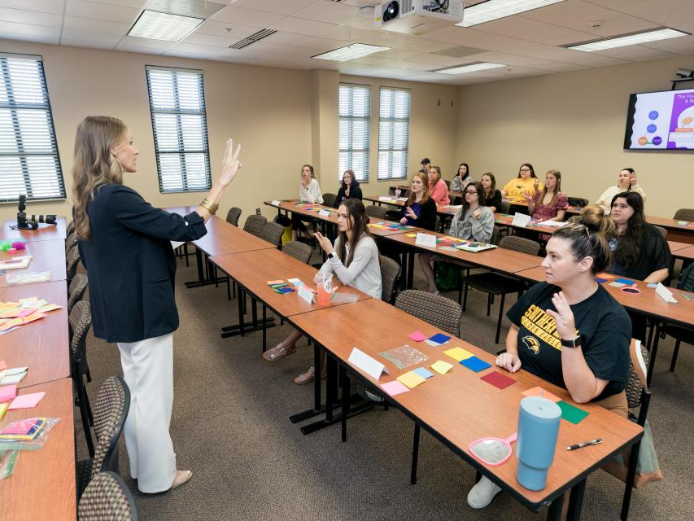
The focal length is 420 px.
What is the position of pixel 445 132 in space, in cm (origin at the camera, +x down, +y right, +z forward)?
(-318, 244, 1053)

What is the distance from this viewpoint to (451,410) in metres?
1.59

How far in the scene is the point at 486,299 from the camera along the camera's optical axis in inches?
194

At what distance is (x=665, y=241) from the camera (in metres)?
3.30

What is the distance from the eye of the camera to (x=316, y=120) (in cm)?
821

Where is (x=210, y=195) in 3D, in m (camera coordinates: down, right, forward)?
(-0.29, -0.61, 1.87)

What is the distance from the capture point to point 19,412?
1.56 m

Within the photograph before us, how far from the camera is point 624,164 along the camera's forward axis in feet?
24.8

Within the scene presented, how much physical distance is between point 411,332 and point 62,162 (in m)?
6.41

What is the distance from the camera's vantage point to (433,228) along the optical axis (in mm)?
5465

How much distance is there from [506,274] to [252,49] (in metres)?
4.99

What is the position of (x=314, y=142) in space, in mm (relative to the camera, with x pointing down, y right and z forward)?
(-2352, -648, 8408)

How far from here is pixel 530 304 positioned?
198cm

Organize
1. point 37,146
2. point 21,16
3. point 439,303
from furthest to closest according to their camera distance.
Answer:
point 37,146, point 21,16, point 439,303

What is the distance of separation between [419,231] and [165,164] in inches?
184

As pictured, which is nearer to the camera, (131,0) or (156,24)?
(131,0)

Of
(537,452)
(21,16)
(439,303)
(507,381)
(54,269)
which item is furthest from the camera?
(21,16)

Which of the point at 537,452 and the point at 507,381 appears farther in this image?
the point at 507,381

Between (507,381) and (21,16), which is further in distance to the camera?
(21,16)

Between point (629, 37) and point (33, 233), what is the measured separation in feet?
25.2

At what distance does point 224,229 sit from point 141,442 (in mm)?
3430

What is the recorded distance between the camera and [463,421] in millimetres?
1525

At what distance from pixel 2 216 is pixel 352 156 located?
623 centimetres
